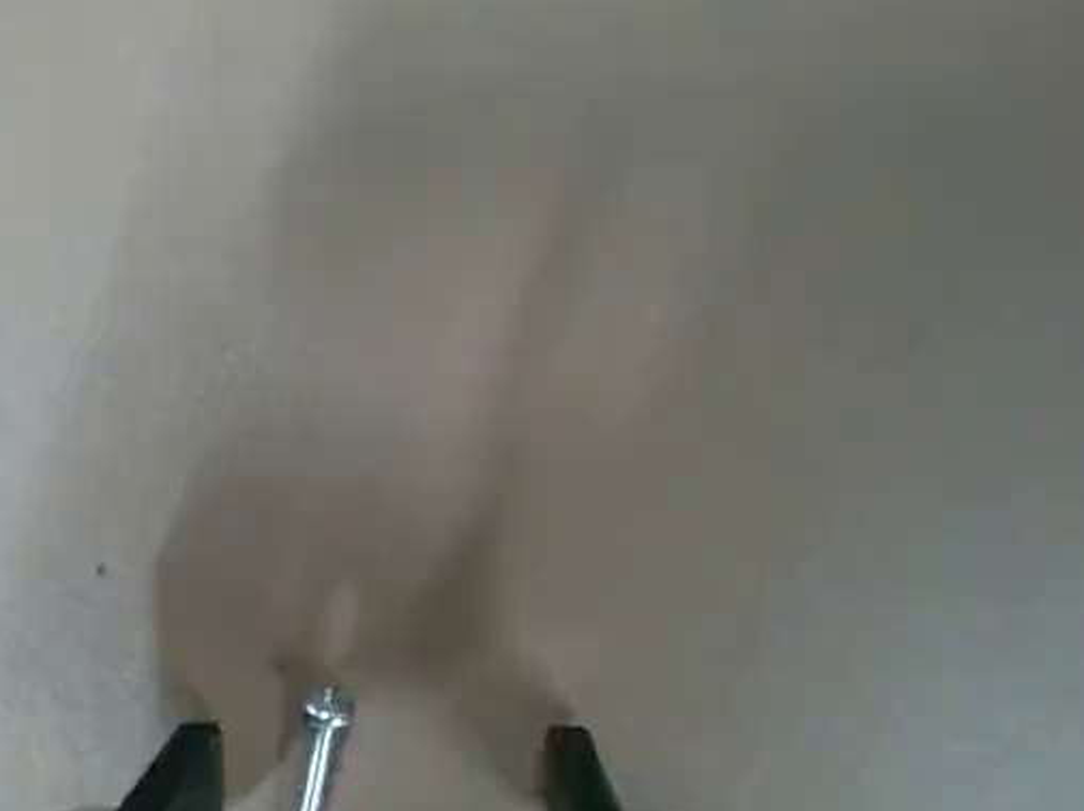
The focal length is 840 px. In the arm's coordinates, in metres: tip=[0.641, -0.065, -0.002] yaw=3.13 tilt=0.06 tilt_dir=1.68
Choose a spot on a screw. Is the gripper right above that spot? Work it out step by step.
Screw: pixel (316, 767)
Where the gripper would land: (386, 758)
Error right in the picture ~ -0.013 m
Error up in the picture ~ 0.000 m
Picture right, in the arm's axes = (cos(yaw), sin(yaw)) = (cos(3.13), sin(3.13)) = (-1.000, 0.012)
Picture up, in the arm's axes = (-sin(yaw), cos(yaw)) = (-0.012, -1.000)
Move = error right * picture right + error up * picture up = -0.013 * (-1.000, 0.012) + 0.000 * (-0.012, -1.000) = (0.013, 0.000) m
Target = tip + move = (0.641, -0.065) + (0.013, 0.000) = (0.654, -0.065) m
Length of the move = sqrt(0.013**2 + 0.000**2) = 0.013 m
Lined up (within 0.02 m)? 0.013 < 0.02, so yes
